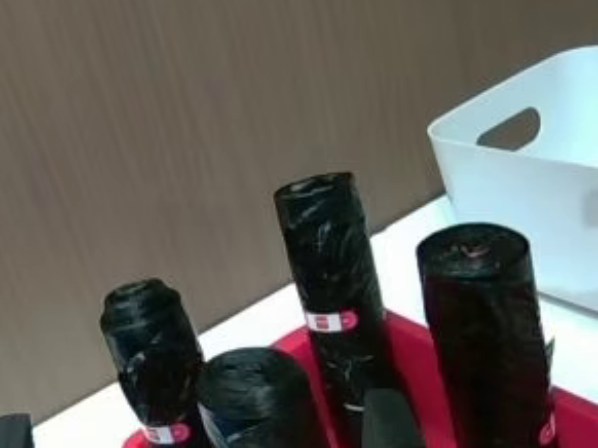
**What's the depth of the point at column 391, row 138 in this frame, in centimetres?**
Around 73 cm.

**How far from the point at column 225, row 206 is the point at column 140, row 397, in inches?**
Approximately 11 in.

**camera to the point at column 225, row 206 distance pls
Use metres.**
Estimated at 0.65 m.

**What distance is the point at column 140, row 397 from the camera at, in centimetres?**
The camera is 39 cm from the point at column 140, row 397.

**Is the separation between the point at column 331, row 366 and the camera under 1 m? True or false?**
true

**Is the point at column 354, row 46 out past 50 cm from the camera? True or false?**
true

